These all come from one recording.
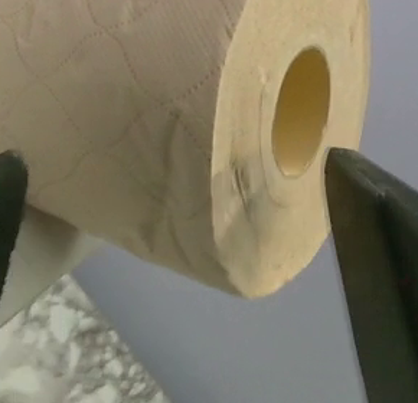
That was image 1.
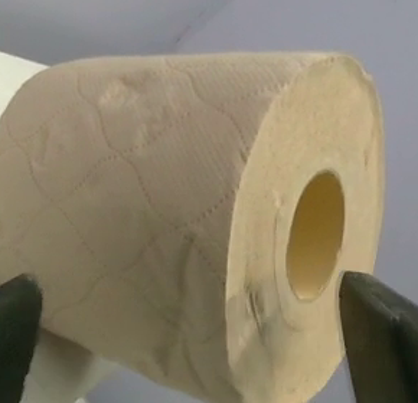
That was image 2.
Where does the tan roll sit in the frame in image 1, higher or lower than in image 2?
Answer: Higher
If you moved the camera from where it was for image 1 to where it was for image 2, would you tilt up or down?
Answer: Up
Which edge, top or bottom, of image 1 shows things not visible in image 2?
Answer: Bottom
